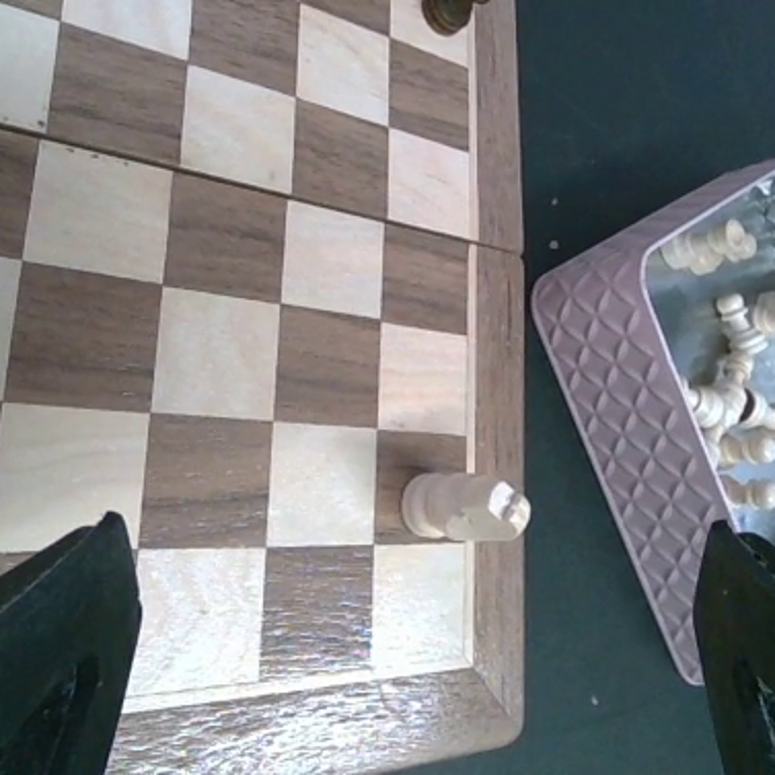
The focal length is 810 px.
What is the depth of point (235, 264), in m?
0.199
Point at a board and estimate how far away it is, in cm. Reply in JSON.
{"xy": [138, 218], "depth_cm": 18.7}
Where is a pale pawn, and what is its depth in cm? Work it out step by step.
Pixel: (459, 506)
Opposite edges: (465, 473), (465, 541)
Size in pixels = 541 - 473 = 68 px
Physical size ≈ 1.7 cm
Depth = focal length * physical size / size in pixels = 810 * 1.7 / 68 = 20.2 cm
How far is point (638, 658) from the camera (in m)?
0.294
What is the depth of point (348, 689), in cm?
19.7
